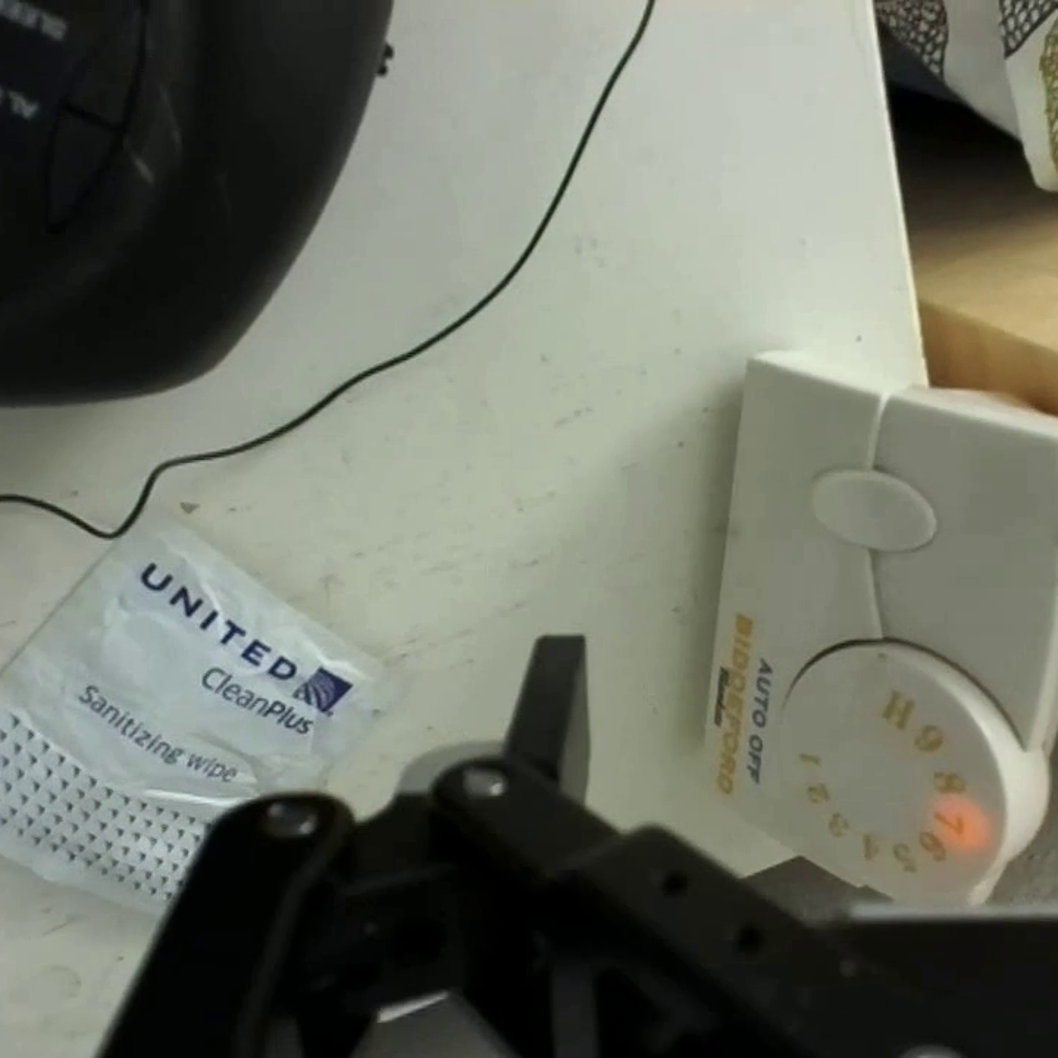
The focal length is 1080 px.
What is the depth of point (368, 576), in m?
0.225
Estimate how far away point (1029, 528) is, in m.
0.185
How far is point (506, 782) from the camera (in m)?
0.115
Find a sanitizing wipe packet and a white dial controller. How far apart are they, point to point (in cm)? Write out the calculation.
Sanitizing wipe packet: at (181, 703), depth ≈ 21.7 cm
White dial controller: at (905, 570), depth ≈ 20.1 cm
Difference in the image plane ≈ 14.5 cm
Depth difference = 21.7 − 20.1 = 1.6 cm
Straight-line distance = √(difference in the image plane² + depth difference²) = √(14.5² + 1.6²) = 14.6 cm
